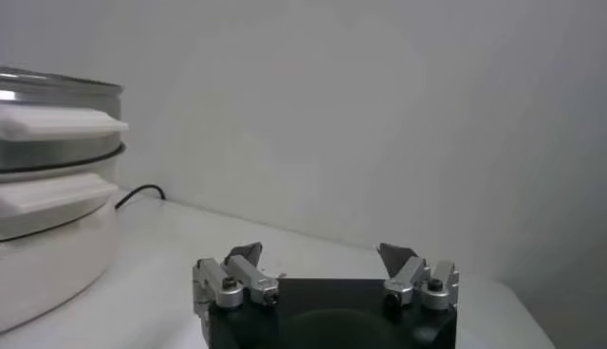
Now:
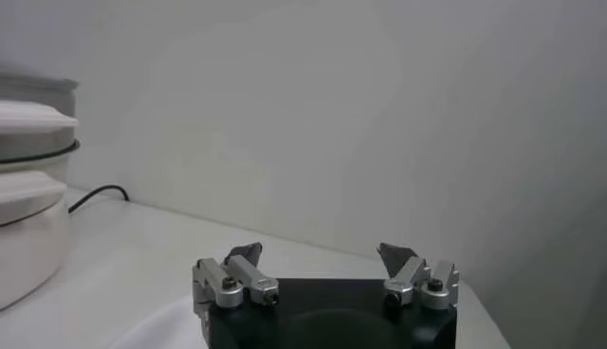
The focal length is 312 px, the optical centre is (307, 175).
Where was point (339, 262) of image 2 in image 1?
[372, 262]
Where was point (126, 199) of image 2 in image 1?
[162, 198]
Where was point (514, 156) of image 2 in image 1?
[561, 154]
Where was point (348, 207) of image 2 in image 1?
[382, 207]
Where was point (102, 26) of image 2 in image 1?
[139, 31]
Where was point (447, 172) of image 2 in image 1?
[486, 171]
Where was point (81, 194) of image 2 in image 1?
[123, 194]
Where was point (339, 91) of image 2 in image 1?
[372, 89]
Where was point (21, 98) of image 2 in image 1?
[77, 104]
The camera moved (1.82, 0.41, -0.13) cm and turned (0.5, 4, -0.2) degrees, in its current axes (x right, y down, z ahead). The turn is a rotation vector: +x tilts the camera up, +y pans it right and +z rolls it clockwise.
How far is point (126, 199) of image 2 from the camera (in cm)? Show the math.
In image 1: (162, 198)
Lens distortion: small
Without the rotation = (162, 198) rotated by (-0.5, -4, 0.2) degrees = (134, 201)
Shift in x = 134 - 126 = 8 px, too small to triangulate
Depth: about 60.6 cm
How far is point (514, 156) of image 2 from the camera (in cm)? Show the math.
In image 1: (561, 154)
Lens distortion: small
Without the rotation = (561, 154) rotated by (-0.5, -4, 0.2) degrees = (527, 159)
Shift in x = 527 - 514 = 13 px
Pixels from centre = 527 - 307 = 220 px
Depth = (focal length * move right - pixels from centre * move ahead) / shift = (312 * 1.82 - 220 * (-0.13)) / 13 = (567.84 - (-28.6)) / 13 = 596.44 / 13 = 45.9 cm
